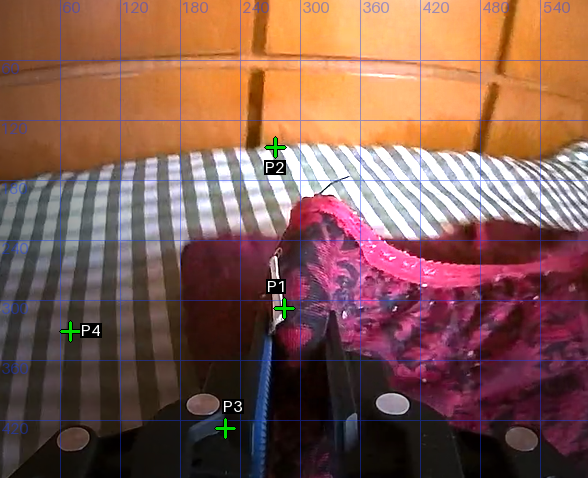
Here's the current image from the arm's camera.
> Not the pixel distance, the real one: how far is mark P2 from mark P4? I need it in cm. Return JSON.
{"answer_cm": 35.5}
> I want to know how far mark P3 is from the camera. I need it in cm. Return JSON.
{"answer_cm": 7.4}
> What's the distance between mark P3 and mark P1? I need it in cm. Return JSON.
{"answer_cm": 4.6}
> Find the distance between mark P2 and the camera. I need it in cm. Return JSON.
{"answer_cm": 55.0}
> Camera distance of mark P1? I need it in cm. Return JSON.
{"answer_cm": 11.5}
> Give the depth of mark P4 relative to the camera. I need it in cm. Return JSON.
{"answer_cm": 30.1}
